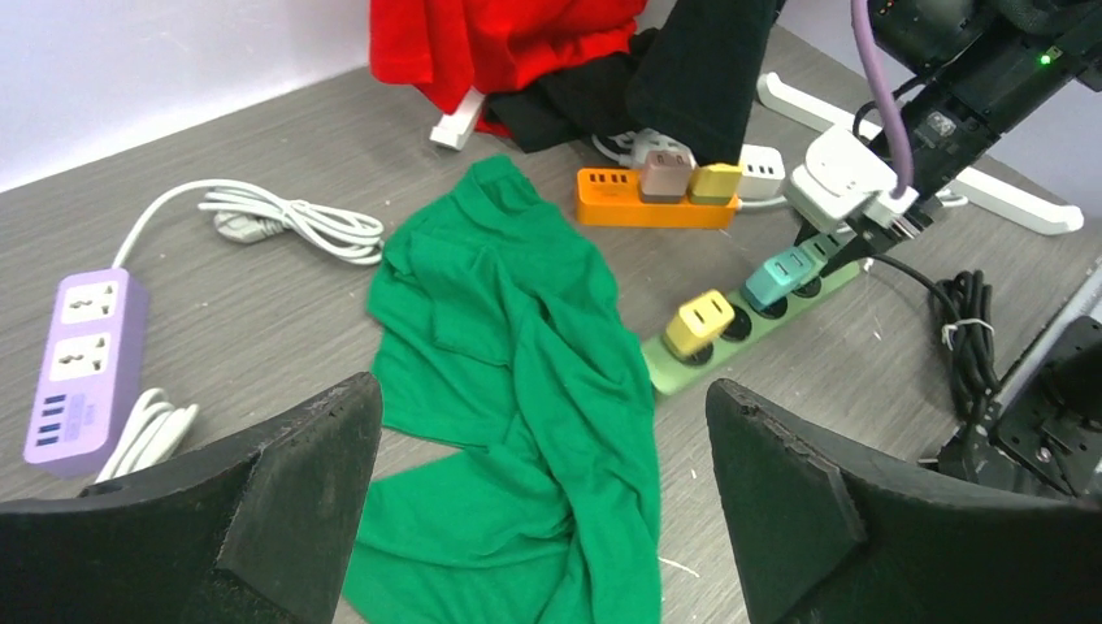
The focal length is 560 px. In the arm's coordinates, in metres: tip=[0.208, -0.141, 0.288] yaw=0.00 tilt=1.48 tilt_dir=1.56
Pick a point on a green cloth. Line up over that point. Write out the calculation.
Green cloth: pixel (507, 538)
Spot straight below the gripper: (515, 574)
Error right in the image ≈ -0.006 m
Error up in the image ≈ 0.021 m
Image right, in the arm's axes = (cos(yaw), sin(yaw)) = (cos(0.00), sin(0.00)) = (1.000, 0.000)
Image up, in the arm's axes = (-sin(yaw), cos(yaw)) = (0.000, 1.000)
Move = error right · image right + error up · image up = -0.006 · (1.000, 0.000) + 0.021 · (0.000, 1.000) = (-0.006, 0.021) m
Goal = tip + move = (0.208, -0.141) + (-0.006, 0.021) = (0.202, -0.120) m
Distance to move = √((-0.006)² + 0.021²) = 0.022 m
Lined up to begin with (within 0.02 m)? 0.022 ≥ 0.02, so no
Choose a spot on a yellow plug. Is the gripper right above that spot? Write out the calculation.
Yellow plug: pixel (706, 315)
Spot straight below the gripper: (515, 574)
Error right in the image ≈ 0.132 m
Error up in the image ≈ 0.163 m
Image right, in the arm's axes = (cos(yaw), sin(yaw)) = (cos(0.00), sin(0.00)) = (1.000, 0.000)
Image up, in the arm's axes = (-sin(yaw), cos(yaw)) = (0.000, 1.000)
Move = error right · image right + error up · image up = 0.132 · (1.000, 0.000) + 0.163 · (0.000, 1.000) = (0.132, 0.163) m
Goal = tip + move = (0.208, -0.141) + (0.132, 0.163) = (0.340, 0.022) m
Distance to move = √(0.132² + 0.163²) = 0.210 m
Lined up (within 0.02 m)? 0.210 ≥ 0.02, so no
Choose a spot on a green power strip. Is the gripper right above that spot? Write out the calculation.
Green power strip: pixel (675, 373)
Spot straight below the gripper: (515, 574)
Error right in the image ≈ 0.121 m
Error up in the image ≈ 0.144 m
Image right, in the arm's axes = (cos(yaw), sin(yaw)) = (cos(0.00), sin(0.00)) = (1.000, 0.000)
Image up, in the arm's axes = (-sin(yaw), cos(yaw)) = (0.000, 1.000)
Move = error right · image right + error up · image up = 0.121 · (1.000, 0.000) + 0.144 · (0.000, 1.000) = (0.121, 0.144) m
Goal = tip + move = (0.208, -0.141) + (0.121, 0.144) = (0.329, 0.003) m
Distance to move = √(0.121² + 0.144²) = 0.188 m
Lined up (within 0.02 m)? 0.188 ≥ 0.02, so no
